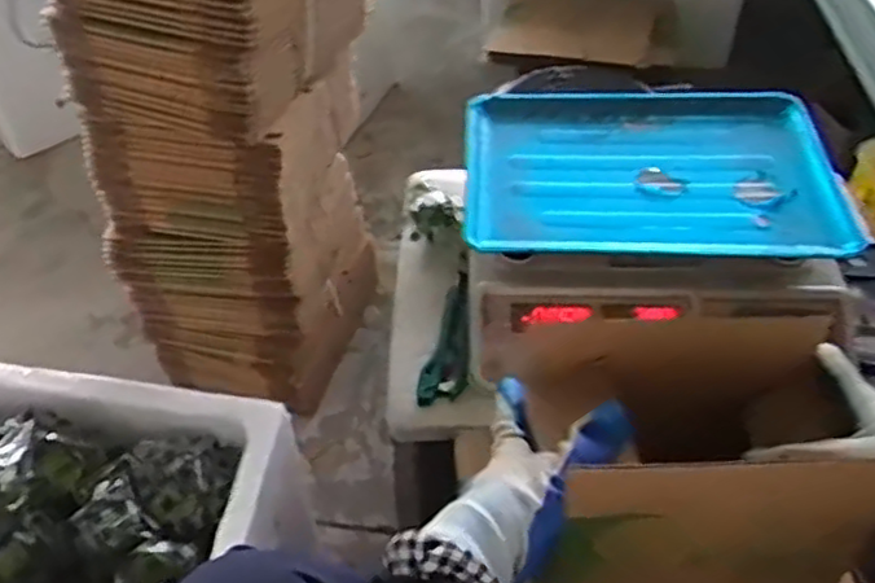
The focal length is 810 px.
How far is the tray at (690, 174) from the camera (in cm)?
85.3
